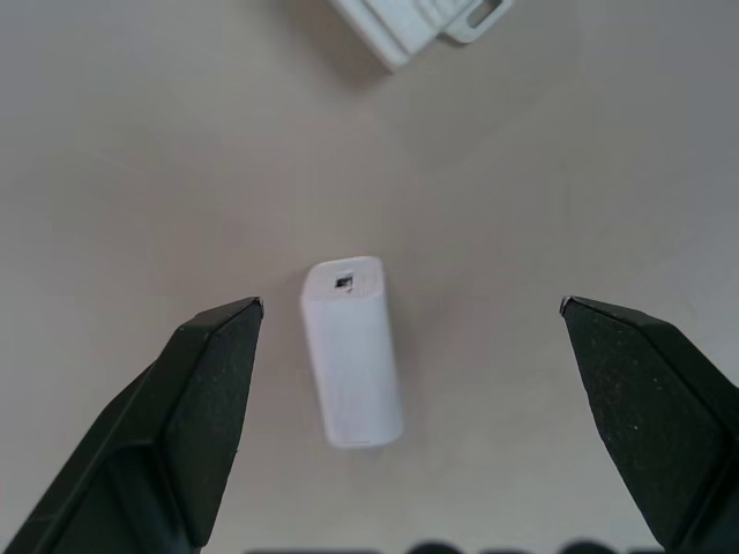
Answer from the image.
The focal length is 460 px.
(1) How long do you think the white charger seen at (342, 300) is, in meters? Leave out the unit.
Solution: 0.052
